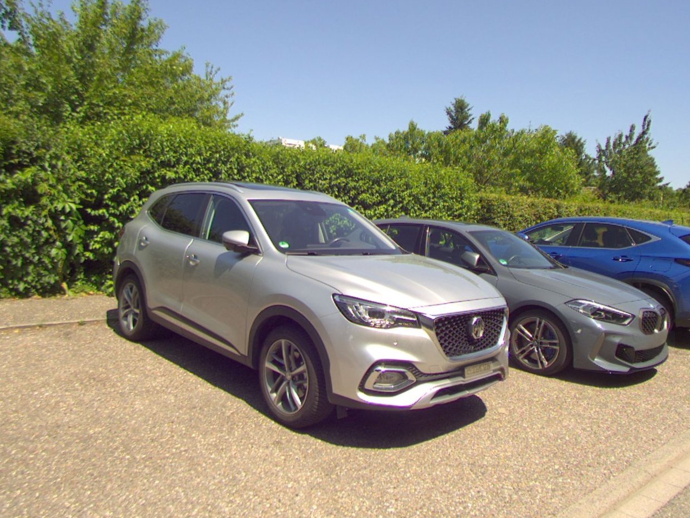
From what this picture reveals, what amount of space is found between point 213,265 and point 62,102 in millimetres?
6515

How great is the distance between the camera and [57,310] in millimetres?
6561

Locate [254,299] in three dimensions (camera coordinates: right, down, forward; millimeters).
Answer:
(-680, 290, 4125)

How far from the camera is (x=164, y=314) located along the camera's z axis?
520cm

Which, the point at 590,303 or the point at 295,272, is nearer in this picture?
the point at 295,272

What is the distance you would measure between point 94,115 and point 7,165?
1.88m

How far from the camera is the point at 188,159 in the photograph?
8.32m

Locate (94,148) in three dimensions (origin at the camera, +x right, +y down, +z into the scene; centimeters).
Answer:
(-348, -147, 750)

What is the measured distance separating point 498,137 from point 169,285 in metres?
14.9

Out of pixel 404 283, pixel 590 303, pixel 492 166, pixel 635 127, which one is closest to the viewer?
pixel 404 283

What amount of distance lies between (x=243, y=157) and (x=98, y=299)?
3117 mm

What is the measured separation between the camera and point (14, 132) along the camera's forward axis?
701cm

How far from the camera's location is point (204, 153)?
27.9ft

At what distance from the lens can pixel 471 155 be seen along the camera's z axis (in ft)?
57.0

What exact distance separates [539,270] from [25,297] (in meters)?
6.44

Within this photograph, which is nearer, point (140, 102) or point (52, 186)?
point (52, 186)

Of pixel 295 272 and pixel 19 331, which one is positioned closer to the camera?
pixel 295 272

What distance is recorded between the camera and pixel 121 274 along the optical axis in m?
6.02

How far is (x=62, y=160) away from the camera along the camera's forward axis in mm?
7265

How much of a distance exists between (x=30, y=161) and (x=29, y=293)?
66.7 inches

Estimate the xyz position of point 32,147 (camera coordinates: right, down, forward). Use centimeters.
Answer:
(-406, -140, 701)

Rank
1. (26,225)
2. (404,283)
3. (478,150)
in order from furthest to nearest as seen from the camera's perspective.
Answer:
(478,150) → (26,225) → (404,283)

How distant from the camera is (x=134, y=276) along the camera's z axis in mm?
5744
